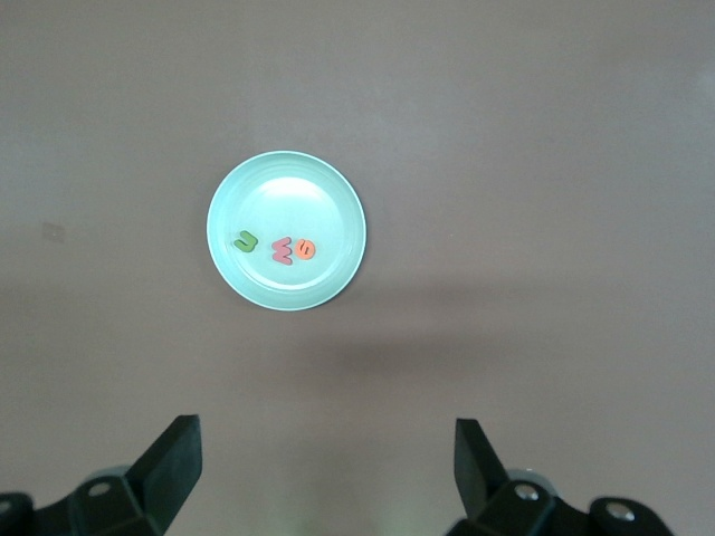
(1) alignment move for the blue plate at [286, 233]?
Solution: 8.0 centimeters to the left, 6.0 centimeters up.
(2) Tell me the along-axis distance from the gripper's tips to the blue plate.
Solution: Roughly 40.4 centimeters.
